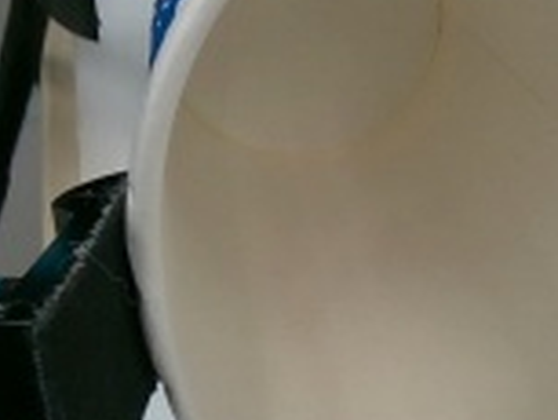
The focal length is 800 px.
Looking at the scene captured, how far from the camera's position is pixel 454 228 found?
0.14 metres

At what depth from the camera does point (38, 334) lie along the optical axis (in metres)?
0.07

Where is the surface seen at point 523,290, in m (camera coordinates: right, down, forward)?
(0.038, 0.013, 0.121)

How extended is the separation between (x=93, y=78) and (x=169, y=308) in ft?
0.99

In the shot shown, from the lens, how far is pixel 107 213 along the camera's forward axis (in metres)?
0.09

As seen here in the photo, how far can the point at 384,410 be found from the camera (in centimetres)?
11.3

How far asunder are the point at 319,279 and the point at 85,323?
5.9cm

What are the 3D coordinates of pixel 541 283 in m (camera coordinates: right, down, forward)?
(0.041, 0.011, 0.119)

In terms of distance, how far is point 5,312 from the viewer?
2.95 inches

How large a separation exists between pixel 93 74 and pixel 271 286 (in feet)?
0.90

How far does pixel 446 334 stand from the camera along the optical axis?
4.92 inches

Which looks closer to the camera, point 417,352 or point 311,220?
point 417,352

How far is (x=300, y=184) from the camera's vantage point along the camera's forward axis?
15.7 cm

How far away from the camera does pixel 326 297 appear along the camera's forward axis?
0.430ft

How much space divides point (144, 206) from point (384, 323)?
5.8 cm

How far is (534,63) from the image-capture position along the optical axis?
11.7 centimetres

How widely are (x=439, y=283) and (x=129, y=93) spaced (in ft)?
0.84

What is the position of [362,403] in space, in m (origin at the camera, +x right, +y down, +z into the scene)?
(0.012, 0.028, 0.113)

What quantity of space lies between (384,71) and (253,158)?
0.102ft
